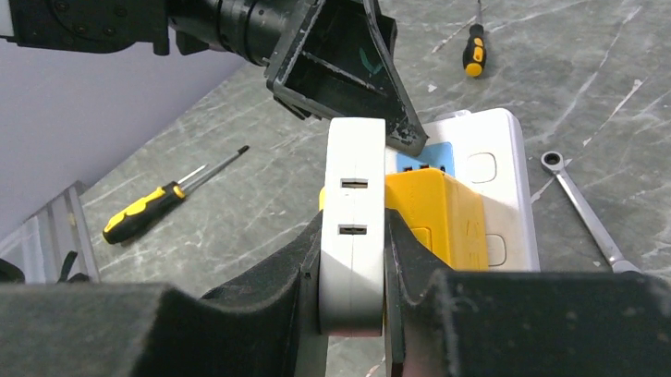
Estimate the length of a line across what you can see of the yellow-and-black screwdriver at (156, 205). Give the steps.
Physical size ≈ 19.7 cm
Edges: (105, 240), (246, 146)
Apparent size = √((246 − 105)² + (240 − 146)²) = 169 px
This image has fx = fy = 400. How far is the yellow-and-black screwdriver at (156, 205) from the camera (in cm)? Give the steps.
Depth = focal length × physical size ÷ apparent size = 400 × 19.7 ÷ 169 = 46.6 cm
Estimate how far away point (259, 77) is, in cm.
61.3
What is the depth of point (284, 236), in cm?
41.5
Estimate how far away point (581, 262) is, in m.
0.303
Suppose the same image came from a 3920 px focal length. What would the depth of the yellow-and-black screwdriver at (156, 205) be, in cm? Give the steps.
Depth = focal length × physical size ÷ apparent size = 3920 × 19.7 ÷ 169 = 456.9 cm
